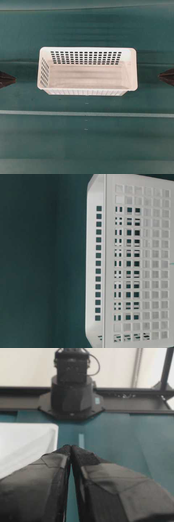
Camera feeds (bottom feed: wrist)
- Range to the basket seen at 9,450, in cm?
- About 54.5 cm
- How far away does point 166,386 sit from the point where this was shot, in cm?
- About 105.0 cm
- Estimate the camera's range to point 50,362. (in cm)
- About 141.4 cm
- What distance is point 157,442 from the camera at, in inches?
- About 29.6 in
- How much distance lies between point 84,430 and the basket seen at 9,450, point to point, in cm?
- About 29.9 cm
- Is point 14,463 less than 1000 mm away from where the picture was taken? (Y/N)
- Y
